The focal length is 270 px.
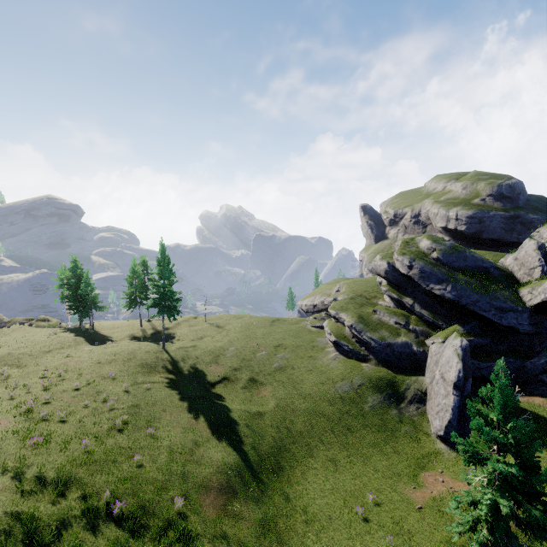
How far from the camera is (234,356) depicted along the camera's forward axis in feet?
125

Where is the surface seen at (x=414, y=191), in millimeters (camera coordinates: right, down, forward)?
(37591, -22052, 73125)

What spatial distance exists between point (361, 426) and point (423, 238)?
23.9m

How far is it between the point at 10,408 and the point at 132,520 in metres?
15.3

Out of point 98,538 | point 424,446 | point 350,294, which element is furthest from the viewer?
point 350,294

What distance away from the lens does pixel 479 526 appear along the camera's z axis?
1216 centimetres

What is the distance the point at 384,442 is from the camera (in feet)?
80.7

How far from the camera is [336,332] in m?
37.6

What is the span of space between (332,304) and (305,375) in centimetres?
1313

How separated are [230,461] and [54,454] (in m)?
11.4

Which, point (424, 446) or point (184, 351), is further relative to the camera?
point (184, 351)

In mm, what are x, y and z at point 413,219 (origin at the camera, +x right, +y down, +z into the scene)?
(31199, -12117, 61062)

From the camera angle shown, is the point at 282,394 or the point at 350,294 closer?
the point at 282,394

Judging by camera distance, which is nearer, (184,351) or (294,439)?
(294,439)

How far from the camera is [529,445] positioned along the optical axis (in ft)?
36.2

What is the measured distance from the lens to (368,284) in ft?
160

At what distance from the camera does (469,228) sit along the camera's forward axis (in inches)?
1882

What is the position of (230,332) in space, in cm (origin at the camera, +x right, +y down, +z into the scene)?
(-756, 1040, 4788)

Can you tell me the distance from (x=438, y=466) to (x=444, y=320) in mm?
15943

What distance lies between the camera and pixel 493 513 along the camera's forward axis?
11.3 m

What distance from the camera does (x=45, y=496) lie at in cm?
1403

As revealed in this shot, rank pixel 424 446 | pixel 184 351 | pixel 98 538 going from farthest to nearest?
pixel 184 351
pixel 424 446
pixel 98 538

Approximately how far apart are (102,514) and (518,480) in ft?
65.0
